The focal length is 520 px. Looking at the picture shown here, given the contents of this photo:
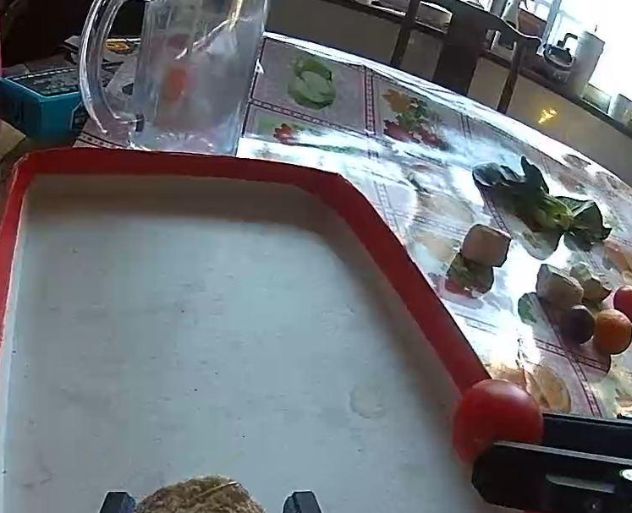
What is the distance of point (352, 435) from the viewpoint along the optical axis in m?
0.20

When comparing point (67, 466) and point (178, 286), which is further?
point (178, 286)

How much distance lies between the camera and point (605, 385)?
31.5 cm

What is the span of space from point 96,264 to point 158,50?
0.15 meters

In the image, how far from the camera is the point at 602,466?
0.387 ft

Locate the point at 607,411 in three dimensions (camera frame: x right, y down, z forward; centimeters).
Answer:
(19.4, 8.6, 29.1)

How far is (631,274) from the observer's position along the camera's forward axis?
0.52m

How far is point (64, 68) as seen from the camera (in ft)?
1.33

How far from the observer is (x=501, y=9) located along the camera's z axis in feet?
5.26

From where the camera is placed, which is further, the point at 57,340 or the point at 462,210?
the point at 462,210

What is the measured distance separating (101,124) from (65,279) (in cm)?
12.2

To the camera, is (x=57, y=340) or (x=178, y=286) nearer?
(x=57, y=340)

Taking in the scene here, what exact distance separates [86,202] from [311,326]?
147 mm

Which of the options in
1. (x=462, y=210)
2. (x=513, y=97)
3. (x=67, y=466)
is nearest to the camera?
(x=67, y=466)

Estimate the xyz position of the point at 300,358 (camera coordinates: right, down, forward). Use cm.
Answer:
(-0.7, 4.6, 23.2)

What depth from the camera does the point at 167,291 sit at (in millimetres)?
242

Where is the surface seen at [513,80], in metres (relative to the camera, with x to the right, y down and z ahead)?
(0.640, -0.580, 1.523)

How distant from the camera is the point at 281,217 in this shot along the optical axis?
1.085 ft

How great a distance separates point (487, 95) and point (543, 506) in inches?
66.36

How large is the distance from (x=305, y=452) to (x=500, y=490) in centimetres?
8.2

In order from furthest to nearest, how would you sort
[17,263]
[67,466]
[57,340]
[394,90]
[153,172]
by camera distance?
[394,90], [153,172], [17,263], [57,340], [67,466]

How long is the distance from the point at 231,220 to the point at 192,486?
0.743ft

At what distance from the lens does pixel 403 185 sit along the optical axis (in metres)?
0.45
